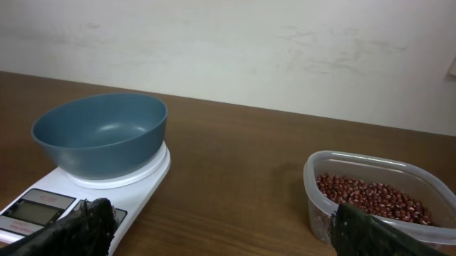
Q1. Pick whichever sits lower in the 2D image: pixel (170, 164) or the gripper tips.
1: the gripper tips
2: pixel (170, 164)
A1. 1

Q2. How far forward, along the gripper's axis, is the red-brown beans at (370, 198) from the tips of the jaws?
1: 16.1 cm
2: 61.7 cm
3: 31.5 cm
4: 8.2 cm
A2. 1

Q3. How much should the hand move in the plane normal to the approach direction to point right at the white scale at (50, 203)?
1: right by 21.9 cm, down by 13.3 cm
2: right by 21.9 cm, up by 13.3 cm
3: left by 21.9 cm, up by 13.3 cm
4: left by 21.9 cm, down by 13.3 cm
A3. 4

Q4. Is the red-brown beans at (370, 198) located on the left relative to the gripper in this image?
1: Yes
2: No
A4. 2

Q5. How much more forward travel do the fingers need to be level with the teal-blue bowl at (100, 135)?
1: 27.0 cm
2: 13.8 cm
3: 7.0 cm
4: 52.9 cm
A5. 1

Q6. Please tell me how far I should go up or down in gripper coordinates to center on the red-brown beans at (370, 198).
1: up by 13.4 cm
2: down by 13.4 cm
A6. 2

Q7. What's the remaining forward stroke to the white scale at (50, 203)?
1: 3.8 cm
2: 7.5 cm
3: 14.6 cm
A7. 3

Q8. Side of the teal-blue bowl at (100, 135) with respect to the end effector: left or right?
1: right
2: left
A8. 2

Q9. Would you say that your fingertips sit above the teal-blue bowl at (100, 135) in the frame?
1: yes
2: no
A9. 2

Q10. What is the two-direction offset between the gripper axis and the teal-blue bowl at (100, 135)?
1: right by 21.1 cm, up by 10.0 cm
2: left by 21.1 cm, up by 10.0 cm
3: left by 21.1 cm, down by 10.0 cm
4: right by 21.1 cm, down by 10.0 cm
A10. 3

